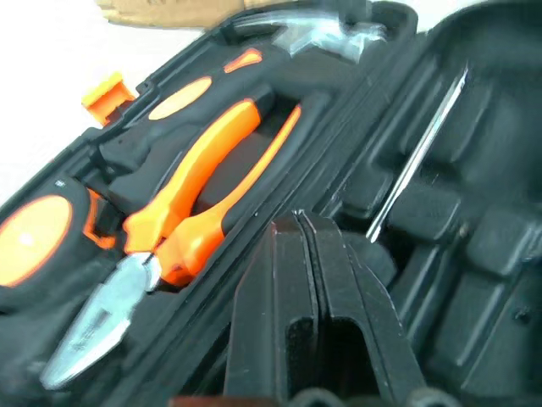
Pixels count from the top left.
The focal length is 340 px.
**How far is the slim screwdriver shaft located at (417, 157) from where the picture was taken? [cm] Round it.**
About 12 centimetres

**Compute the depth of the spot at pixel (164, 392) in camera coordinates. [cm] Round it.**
About 9 centimetres

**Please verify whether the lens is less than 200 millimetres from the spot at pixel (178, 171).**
Yes

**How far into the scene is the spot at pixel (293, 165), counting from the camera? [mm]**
About 123 millimetres

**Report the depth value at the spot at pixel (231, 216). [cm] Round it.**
About 12 centimetres

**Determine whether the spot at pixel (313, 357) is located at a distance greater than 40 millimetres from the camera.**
Yes

